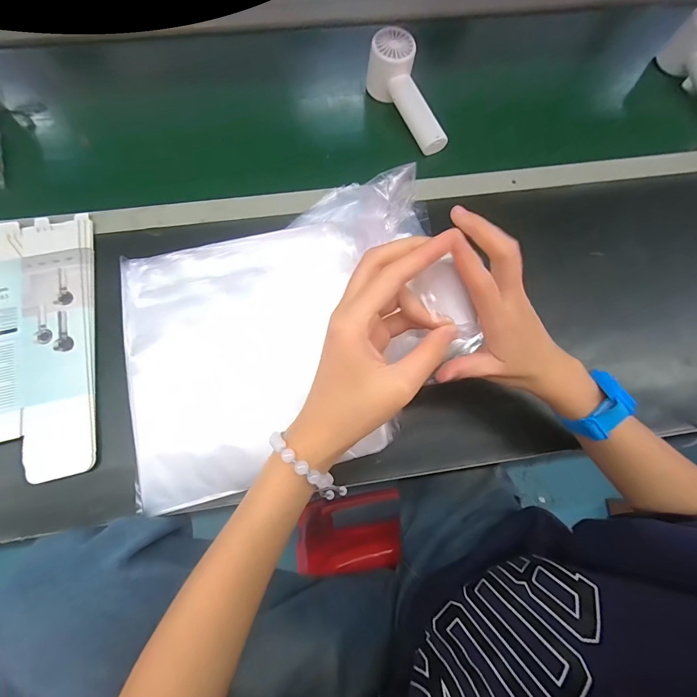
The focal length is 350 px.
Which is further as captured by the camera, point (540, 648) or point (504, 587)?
point (504, 587)

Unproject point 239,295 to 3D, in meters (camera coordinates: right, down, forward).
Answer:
(-0.109, -0.053, 0.352)

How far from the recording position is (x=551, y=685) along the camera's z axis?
228 millimetres

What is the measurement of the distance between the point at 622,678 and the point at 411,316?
0.794ft

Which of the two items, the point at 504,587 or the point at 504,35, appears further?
the point at 504,35

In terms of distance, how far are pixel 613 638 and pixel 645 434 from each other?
0.528 feet

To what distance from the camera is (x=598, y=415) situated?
0.282 metres

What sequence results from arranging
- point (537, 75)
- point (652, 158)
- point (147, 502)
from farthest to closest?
point (537, 75)
point (652, 158)
point (147, 502)

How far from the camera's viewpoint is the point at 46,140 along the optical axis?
2.139 feet

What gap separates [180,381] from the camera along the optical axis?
0.335 meters

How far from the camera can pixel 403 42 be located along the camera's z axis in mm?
428

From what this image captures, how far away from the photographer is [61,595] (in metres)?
0.236

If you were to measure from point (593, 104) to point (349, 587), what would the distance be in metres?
1.137

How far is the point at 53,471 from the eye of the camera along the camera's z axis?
0.325 meters

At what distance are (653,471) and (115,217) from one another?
1.958 feet

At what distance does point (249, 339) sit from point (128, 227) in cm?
21.0

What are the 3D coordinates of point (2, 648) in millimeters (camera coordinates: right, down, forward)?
(-215, 187, 218)

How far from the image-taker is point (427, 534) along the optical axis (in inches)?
18.36

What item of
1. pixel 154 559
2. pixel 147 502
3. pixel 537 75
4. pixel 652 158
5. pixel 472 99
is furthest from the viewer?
pixel 537 75

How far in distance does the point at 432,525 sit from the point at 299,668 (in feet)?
0.774

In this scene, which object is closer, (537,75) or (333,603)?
(333,603)

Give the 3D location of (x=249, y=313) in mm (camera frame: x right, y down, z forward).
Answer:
(-98, -34, 346)

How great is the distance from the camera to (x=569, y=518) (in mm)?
938
